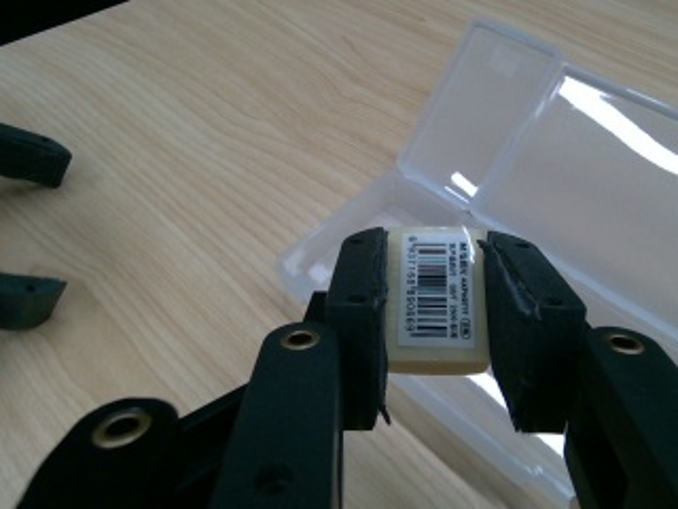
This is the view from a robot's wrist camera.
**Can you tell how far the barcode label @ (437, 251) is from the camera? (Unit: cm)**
10.3 cm.

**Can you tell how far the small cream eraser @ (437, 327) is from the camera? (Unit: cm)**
9.4 cm.

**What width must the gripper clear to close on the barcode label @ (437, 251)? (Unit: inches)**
The barcode label @ (437, 251): about 0.6 in.

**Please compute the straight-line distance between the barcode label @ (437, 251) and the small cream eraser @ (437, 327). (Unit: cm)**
Around 1.8 cm.

